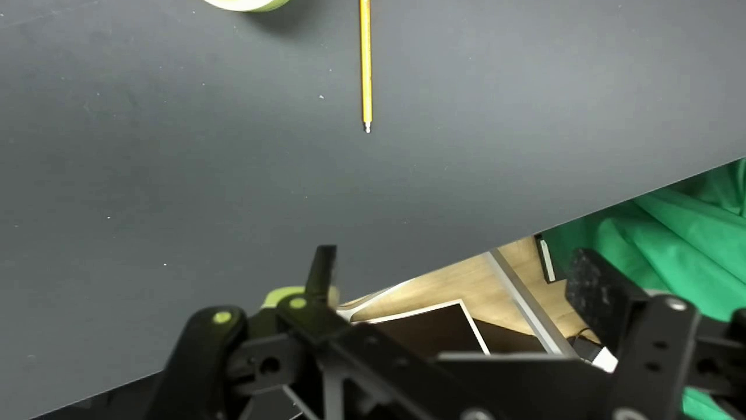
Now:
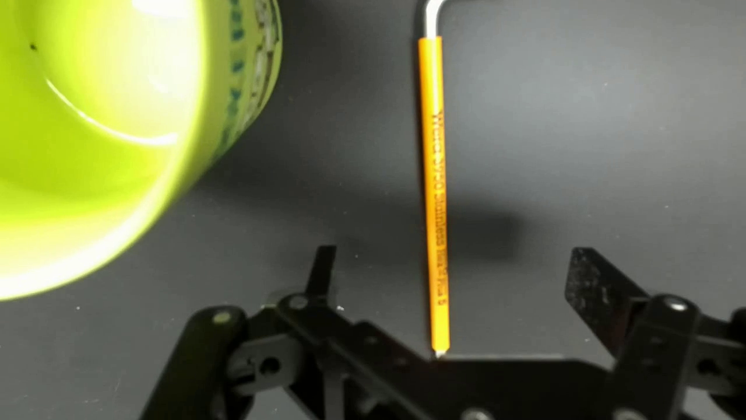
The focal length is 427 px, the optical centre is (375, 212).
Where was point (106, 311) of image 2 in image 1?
[215, 88]
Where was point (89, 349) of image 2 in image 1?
[204, 107]
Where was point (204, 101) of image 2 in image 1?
out of view
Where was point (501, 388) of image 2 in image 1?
on the gripper
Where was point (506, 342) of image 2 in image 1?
[400, 126]
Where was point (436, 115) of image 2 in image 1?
[365, 2]
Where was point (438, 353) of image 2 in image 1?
[367, 126]
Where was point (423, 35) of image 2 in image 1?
out of view
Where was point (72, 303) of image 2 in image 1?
[200, 82]
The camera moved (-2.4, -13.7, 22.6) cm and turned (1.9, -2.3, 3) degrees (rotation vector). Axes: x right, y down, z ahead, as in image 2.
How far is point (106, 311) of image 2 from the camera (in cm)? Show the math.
In image 1: (215, 88)
Lens distortion: small
Without the rotation = (215, 88) rotated by (-1.9, 2.3, -3) degrees = (230, 113)
Disparity in y = 113 - 311 = -198 px
Pixels from centre = 113 - 212 = -99 px
Depth = (focal length * move down - pixels from centre * move ahead) / disparity = (427 * (-13.7) - (-99) * 22.6) / (-198) = (-5849.9 - (-2237.4)) / (-198) = -3612.5 / (-198) = 18.2 cm
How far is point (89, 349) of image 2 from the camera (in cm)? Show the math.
In image 1: (204, 107)
Lens distortion: small
Without the rotation = (204, 107) rotated by (-1.9, 2.3, -3) degrees = (220, 132)
Disparity in y = 132 - 349 = -217 px
Pixels from centre = 132 - 212 = -80 px
Depth = (focal length * move down - pixels from centre * move ahead) / disparity = (427 * (-13.7) - (-80) * 22.6) / (-217) = (-5849.9 - (-1808)) / (-217) = -4041.9 / (-217) = 18.6 cm
